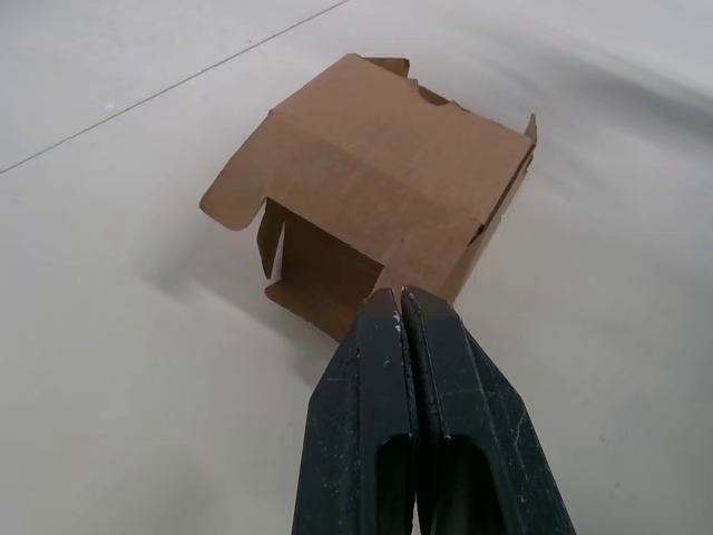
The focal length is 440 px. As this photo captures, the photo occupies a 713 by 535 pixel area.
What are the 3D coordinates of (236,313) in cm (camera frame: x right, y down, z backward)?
(-5.9, 2.3, -21.5)

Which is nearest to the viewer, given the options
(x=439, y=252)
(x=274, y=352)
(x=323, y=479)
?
(x=323, y=479)

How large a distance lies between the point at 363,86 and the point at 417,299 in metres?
0.149

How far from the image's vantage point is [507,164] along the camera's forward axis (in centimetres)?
17.9

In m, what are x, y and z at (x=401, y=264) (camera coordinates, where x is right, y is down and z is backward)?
(0.014, -0.001, -0.138)

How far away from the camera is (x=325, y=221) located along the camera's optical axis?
152mm

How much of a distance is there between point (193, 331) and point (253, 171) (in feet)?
0.288

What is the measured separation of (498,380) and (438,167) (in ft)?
0.396

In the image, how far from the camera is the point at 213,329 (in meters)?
0.210

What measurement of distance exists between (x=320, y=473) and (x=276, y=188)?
123 millimetres

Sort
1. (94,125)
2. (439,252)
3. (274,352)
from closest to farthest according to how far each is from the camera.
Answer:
(439,252) < (274,352) < (94,125)

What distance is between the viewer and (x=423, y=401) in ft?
0.205

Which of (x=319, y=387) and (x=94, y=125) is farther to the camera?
(x=94, y=125)

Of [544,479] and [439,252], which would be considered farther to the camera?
[439,252]

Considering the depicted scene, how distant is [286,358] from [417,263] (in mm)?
93

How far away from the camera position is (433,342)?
2.69 inches

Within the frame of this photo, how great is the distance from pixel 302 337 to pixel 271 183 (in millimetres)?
80

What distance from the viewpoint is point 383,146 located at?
0.577 feet

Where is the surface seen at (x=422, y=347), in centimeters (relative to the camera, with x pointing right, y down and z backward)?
(1.0, 1.3, -6.9)

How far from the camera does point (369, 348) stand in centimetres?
6.9

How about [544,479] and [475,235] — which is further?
[475,235]

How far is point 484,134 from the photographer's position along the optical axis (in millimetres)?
188

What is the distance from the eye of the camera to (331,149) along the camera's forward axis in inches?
6.80
